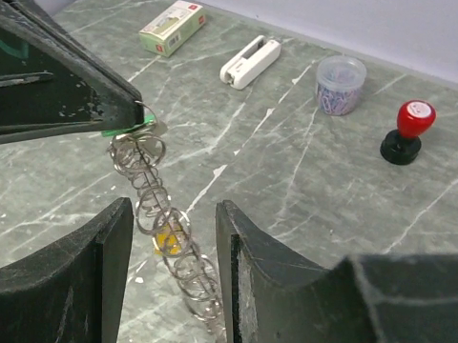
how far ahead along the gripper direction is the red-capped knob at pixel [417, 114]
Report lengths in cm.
Close to 20.6 cm.
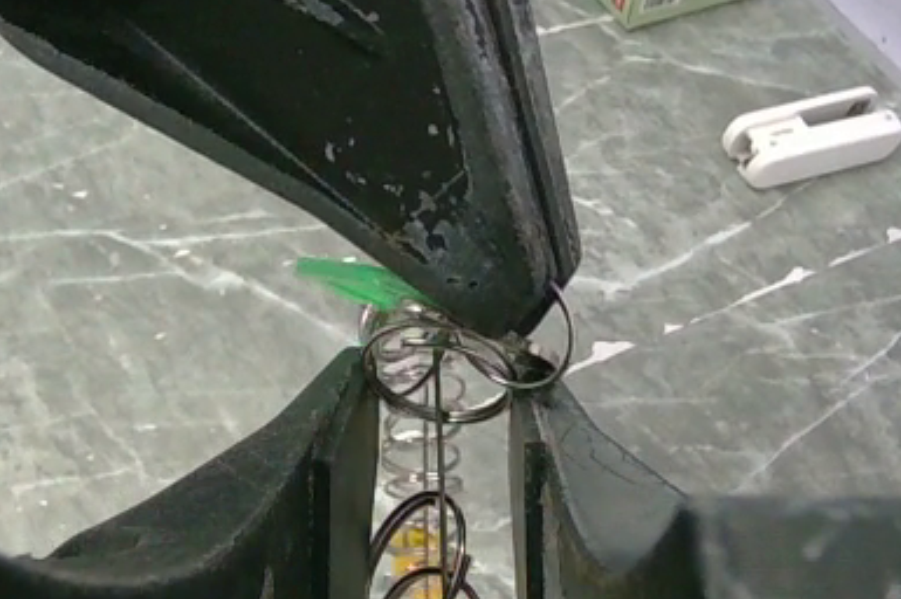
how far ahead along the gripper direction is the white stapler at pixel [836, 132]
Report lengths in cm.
Close to 30.6 cm.
